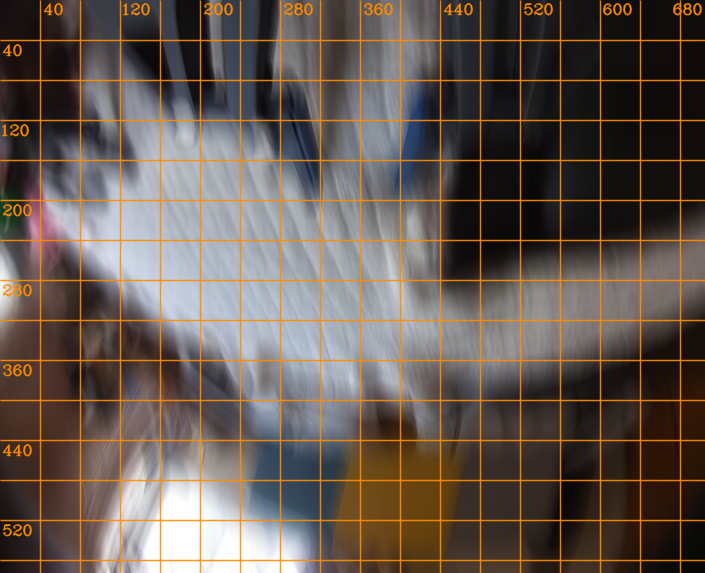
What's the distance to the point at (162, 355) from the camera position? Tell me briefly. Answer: I'd estimate 110.6 cm.
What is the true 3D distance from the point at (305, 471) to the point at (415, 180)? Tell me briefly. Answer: About 102.0 cm apart.
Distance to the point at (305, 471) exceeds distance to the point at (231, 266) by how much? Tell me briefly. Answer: Depth difference is 54.9 cm.
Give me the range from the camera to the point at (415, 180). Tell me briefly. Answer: 9.9 cm.
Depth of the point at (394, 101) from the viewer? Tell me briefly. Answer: I'd estimate 9.0 cm.
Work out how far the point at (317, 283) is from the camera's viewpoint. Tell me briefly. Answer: Estimated at 17.8 cm.
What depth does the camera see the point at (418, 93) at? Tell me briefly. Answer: It's 6.6 cm away.
